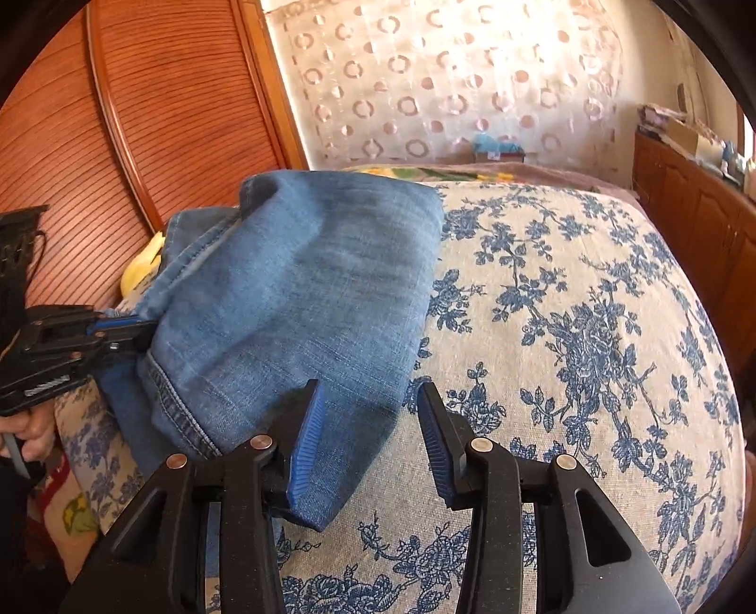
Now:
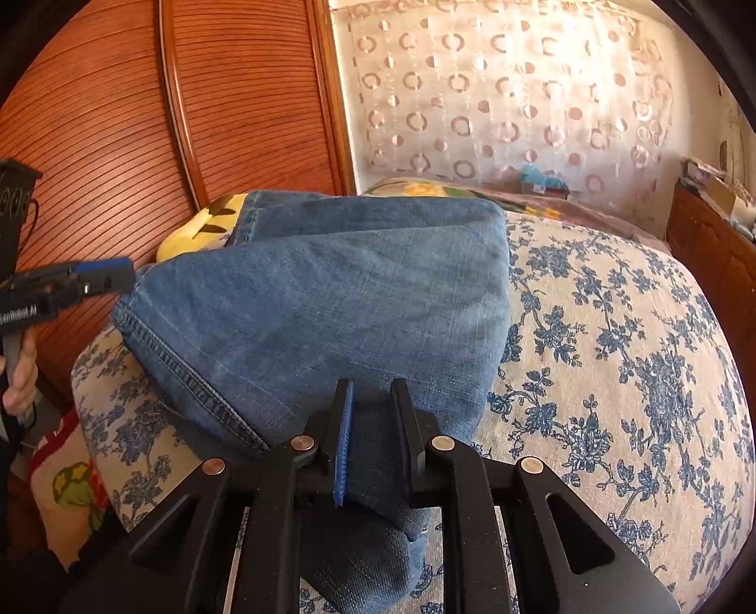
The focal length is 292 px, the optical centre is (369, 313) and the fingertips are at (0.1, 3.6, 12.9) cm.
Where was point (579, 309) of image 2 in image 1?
[480, 268]
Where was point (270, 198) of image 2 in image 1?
[188, 217]
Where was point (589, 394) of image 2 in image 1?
[477, 362]
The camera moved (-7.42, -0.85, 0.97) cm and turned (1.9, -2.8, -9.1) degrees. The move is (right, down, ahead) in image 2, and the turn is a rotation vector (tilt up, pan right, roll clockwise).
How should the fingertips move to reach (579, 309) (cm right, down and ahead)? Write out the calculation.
In image 1: (480, 268)
Lens distortion: too large to triangulate
Depth ≈ 19.1 cm
Right of the camera ≈ 17.0 cm
Down from the camera ≈ -0.4 cm
Offset = (right, down, depth) − fingertips = (17.0, -0.4, 19.1) − (0.1, 3.6, 12.9) = (16.9, -4.0, 6.2) cm
Between the fingers? no
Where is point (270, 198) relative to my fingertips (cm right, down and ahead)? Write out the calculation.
In image 1: (188, 217)
Lens distortion: too large to triangulate
Depth ≈ 29.2 cm
Right of the camera ≈ -11.0 cm
Down from the camera ≈ -12.8 cm
Offset = (right, down, depth) − fingertips = (-11.0, -12.8, 29.2) − (0.1, 3.6, 12.9) = (-11.1, -16.4, 16.3) cm
Between the fingers? no
